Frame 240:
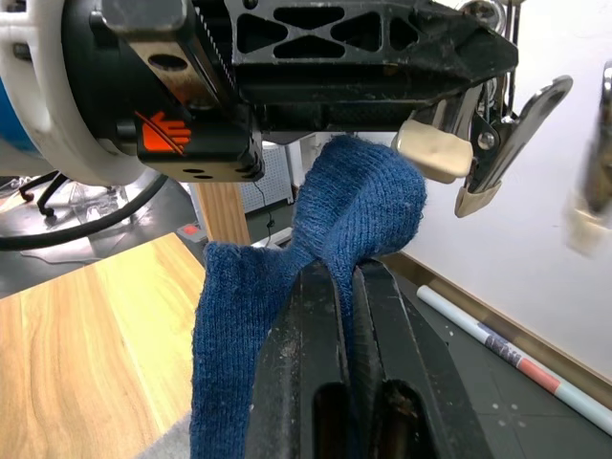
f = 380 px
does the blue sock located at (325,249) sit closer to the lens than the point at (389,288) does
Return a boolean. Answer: False
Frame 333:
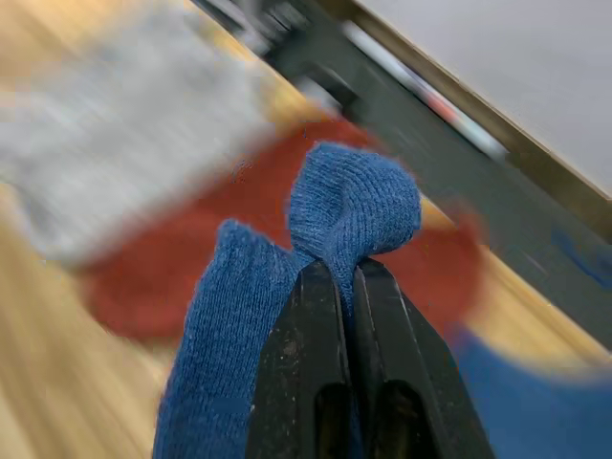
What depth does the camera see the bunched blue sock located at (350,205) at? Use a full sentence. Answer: The photo places the bunched blue sock located at (350,205) at a depth of 4.0 inches.
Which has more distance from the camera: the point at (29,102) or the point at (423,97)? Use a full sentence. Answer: Between the point at (423,97) and the point at (29,102), the more distant from the lens is the point at (423,97).
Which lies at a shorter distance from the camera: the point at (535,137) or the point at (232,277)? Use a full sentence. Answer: When the point at (535,137) and the point at (232,277) are compared by distance to the camera, the closer is the point at (232,277).
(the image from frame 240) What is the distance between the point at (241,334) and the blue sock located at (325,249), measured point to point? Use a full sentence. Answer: The 3D distance between the point at (241,334) and the blue sock located at (325,249) comes to 1.2 inches.
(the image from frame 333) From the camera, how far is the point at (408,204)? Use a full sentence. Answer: The range from the camera to the point at (408,204) is 3.9 inches.
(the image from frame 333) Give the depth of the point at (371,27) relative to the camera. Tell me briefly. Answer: The scene depth at the point at (371,27) is 44.5 inches.
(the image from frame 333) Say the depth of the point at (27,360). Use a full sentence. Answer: The point at (27,360) appears at a camera distance of 7.4 inches.
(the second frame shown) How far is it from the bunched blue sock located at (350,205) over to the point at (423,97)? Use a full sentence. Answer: As the crow flies, the bunched blue sock located at (350,205) to the point at (423,97) is 42.8 inches.
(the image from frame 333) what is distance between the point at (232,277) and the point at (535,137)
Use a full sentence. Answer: The distance from the point at (232,277) to the point at (535,137) is 40.4 inches.
